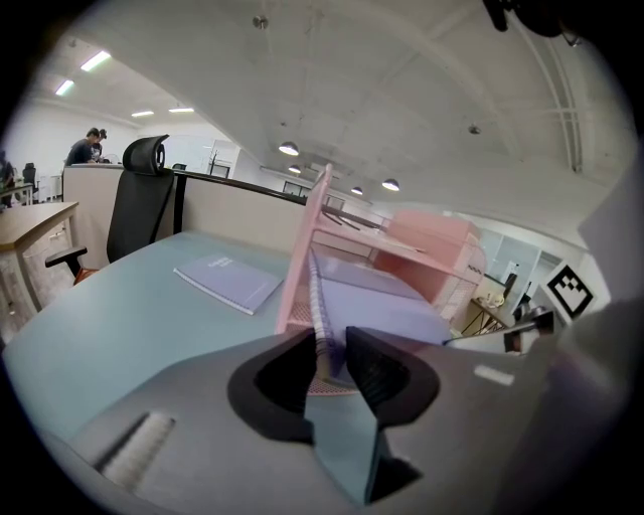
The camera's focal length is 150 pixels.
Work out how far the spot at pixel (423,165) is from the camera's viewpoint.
About 348.3 centimetres.
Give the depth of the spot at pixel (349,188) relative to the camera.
About 623.1 centimetres.
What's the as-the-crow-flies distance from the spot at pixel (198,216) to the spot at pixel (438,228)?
About 85.3 centimetres.
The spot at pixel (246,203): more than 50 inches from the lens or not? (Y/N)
N.
